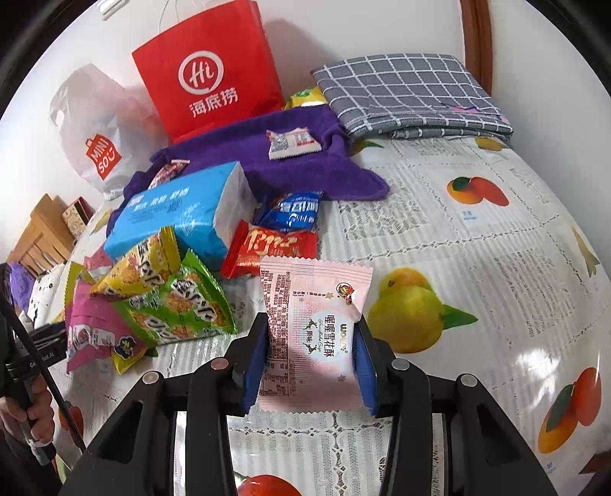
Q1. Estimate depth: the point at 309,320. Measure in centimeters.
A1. 10.0

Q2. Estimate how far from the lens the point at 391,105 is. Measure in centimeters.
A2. 29.0

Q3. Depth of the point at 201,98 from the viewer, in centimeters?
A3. 30.9

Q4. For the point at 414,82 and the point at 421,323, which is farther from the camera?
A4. point at 414,82

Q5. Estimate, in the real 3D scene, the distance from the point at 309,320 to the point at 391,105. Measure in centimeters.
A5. 34.9

